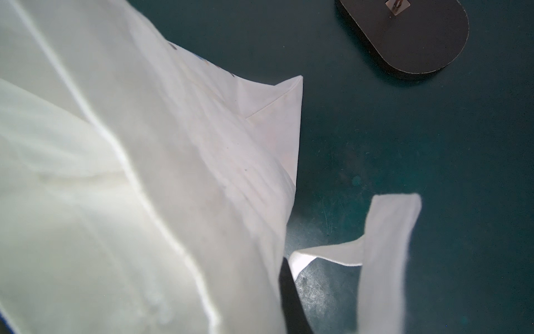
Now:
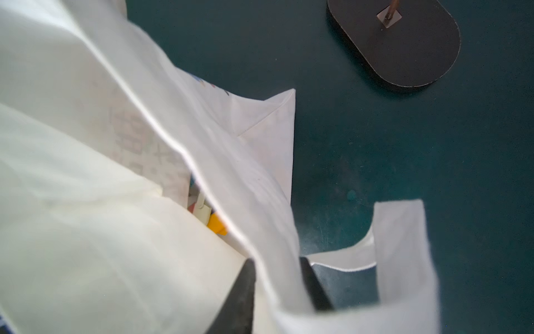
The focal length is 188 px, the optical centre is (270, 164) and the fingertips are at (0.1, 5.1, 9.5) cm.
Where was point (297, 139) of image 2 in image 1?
[304, 125]
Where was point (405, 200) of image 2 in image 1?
[403, 193]
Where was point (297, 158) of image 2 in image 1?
[303, 144]
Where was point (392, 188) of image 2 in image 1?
[398, 174]
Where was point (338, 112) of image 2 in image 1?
[345, 99]
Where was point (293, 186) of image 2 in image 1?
[298, 171]
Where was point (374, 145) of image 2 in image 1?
[380, 131]
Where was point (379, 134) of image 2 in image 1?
[385, 120]
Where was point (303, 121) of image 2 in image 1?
[310, 107]
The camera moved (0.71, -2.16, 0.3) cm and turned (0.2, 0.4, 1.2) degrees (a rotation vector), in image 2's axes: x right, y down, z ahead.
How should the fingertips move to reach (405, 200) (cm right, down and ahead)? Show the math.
Match in image 1: (403, 193)
Lens distortion: small
With the camera's turn undone = (403, 193) rotated by (-0.2, -0.4, -1.2) degrees = (402, 191)
Parallax in y = 191 - 200 = -9 px, too small to triangulate
Depth by eye ~ 26.9 cm
Right of the camera ~ 19.4 cm
Down from the camera ~ 4.8 cm
From the fingertips = (right, down, depth) - fingertips = (19.4, 4.8, 26.9) - (0.1, 5.1, 9.5) = (19.3, -0.3, 17.4) cm
Between the fingers? no
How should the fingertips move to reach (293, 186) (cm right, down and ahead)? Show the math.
Match in image 1: (298, 171)
Lens distortion: small, but non-square pixels can throw off triangulation
Depth by eye ~ 29.9 cm
Right of the camera ~ 3.7 cm
Down from the camera ~ 3.2 cm
From the fingertips = (right, down, depth) - fingertips = (3.7, 3.2, 29.9) - (0.1, 5.1, 9.5) = (3.6, -1.9, 20.4) cm
Between the fingers? no
